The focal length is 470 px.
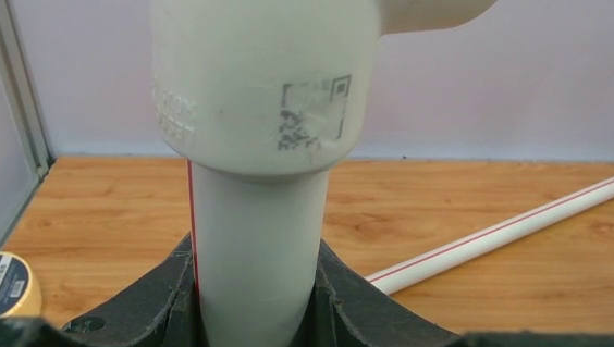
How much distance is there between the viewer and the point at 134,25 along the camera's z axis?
1.997 feet

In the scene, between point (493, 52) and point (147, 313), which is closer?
point (147, 313)

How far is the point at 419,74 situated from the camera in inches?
27.13

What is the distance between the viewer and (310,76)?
6.2 centimetres

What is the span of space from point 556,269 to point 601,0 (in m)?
0.36

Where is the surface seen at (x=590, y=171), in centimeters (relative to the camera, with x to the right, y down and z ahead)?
(42.0, -0.3, 74.3)

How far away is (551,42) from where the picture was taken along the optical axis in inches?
26.81

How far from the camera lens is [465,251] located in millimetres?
544

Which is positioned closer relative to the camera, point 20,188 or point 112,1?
point 112,1

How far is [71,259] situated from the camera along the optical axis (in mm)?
507

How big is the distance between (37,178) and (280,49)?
29.06 inches

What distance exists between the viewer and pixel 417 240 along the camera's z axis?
583 mm

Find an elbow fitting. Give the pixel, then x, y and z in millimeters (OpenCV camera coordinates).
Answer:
(257, 34), at (-6, -17, 58)

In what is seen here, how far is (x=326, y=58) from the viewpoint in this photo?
6.2cm

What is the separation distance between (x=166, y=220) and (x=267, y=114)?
21.43 inches

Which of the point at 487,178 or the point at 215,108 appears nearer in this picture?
the point at 215,108

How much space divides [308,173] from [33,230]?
579 millimetres

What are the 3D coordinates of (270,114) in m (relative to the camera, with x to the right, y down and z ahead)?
(-0.005, -0.008, 0.063)
